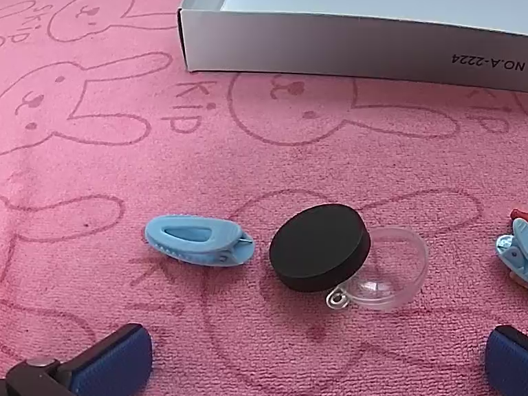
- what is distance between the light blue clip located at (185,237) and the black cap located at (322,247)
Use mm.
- approximately 49 millimetres
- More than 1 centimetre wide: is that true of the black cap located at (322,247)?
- yep
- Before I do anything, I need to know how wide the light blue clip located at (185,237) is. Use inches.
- approximately 0.6 inches
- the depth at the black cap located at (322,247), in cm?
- approximately 16.5 centimetres
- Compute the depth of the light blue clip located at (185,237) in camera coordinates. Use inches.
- approximately 6.9 inches
